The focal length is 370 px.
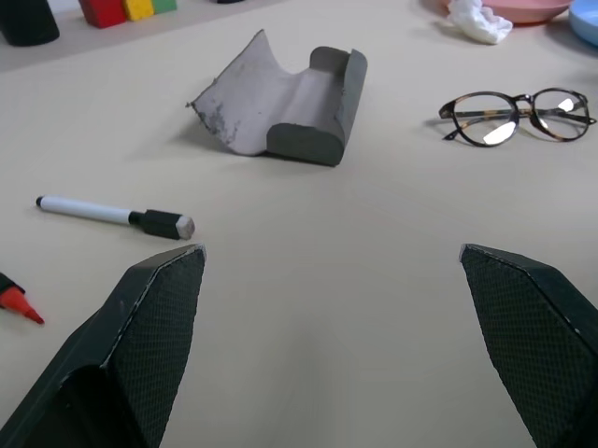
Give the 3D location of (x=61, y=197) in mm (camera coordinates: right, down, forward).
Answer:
(-155, -18, 237)

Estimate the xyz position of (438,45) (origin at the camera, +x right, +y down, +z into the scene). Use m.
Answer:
(0.162, -0.211, 0.424)

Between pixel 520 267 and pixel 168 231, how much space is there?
180 mm

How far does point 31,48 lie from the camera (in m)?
0.45

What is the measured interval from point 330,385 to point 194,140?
0.21m

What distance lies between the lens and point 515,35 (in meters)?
0.45

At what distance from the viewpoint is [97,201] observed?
9.18 inches

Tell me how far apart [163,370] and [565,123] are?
0.35 metres

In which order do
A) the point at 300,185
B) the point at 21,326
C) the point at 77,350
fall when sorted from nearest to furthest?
the point at 77,350 → the point at 21,326 → the point at 300,185

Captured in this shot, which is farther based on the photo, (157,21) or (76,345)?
(157,21)

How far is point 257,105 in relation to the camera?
314 millimetres

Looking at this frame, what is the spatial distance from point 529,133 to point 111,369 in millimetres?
330

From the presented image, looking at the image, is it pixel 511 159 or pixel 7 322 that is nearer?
pixel 7 322

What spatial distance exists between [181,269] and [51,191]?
0.21 metres

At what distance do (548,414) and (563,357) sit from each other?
0.01 m

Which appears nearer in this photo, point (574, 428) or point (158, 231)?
point (574, 428)

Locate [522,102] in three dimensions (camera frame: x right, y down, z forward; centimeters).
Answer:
(19.7, -10.9, 32.0)

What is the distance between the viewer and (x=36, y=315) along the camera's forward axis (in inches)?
6.81

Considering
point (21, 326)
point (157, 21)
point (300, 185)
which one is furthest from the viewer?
point (157, 21)

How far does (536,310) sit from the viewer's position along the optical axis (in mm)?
69

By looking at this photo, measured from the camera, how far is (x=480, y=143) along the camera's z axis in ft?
0.92

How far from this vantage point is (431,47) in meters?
0.42

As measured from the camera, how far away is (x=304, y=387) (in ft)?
0.46
